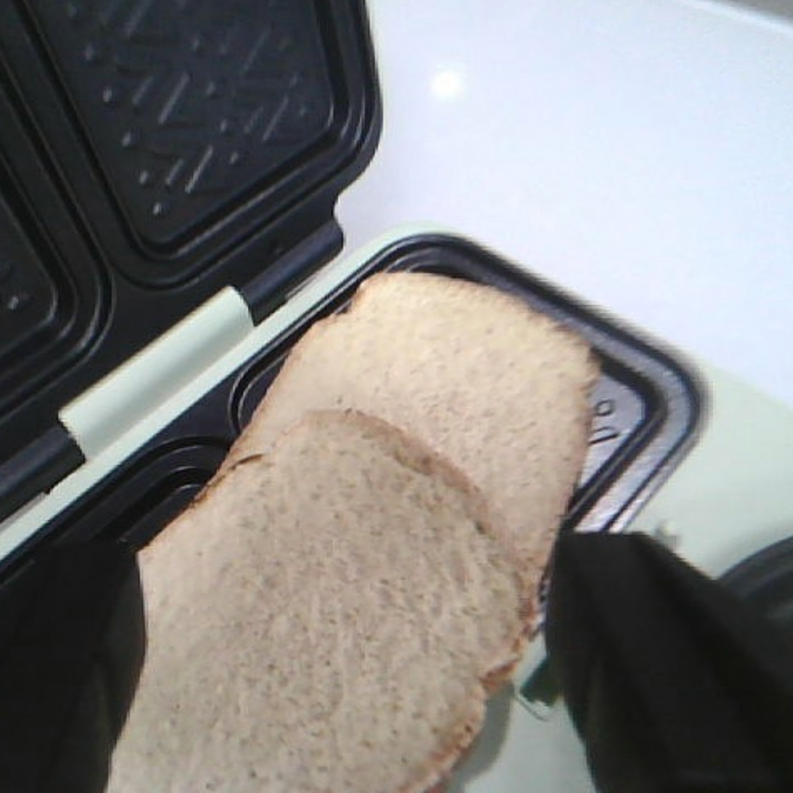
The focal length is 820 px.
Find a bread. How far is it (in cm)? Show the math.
Location: (447, 359)
Edges: (293, 351), (582, 461)
Apparent span = √((582 - 293)² + (461 - 351)²) = 309 px
Real span ≈ 10.0 cm
Distance = focal length × real span / apparent span = 820 × 10.0 / 309 = 26.5 cm
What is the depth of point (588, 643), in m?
0.090
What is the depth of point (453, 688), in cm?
19.2
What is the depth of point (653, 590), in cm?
9.2
